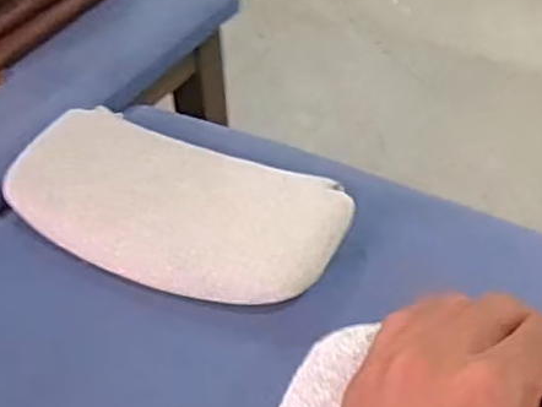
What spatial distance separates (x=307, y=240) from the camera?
851 mm

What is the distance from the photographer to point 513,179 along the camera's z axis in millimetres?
2128

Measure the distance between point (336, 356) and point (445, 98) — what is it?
2249mm

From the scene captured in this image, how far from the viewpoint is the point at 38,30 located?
1249 millimetres

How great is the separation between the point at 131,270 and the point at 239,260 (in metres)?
0.137

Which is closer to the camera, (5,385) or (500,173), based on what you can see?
(5,385)

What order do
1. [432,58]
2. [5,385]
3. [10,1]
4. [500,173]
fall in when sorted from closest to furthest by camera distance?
[5,385]
[10,1]
[500,173]
[432,58]

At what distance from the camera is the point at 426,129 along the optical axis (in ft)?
7.737

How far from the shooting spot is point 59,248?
0.905 meters

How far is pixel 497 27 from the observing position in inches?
105.91

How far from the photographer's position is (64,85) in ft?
4.280

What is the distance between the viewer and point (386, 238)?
2.985 ft

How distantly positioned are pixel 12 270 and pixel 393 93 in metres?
1.818

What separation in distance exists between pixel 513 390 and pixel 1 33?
1141 millimetres

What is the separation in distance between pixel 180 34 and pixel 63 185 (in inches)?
19.28

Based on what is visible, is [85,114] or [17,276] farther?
[85,114]

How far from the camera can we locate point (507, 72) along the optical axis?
2.515 metres

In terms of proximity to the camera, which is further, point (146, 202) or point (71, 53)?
point (71, 53)

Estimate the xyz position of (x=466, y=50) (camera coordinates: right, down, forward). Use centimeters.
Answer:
(69.7, -53.3, 262.4)

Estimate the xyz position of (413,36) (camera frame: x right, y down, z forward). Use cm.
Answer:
(52.1, -59.9, 269.6)

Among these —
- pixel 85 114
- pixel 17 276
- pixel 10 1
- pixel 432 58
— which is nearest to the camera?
pixel 17 276

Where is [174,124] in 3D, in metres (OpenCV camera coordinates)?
(-0.156, -0.124, 1.175)

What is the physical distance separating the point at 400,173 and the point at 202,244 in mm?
1420
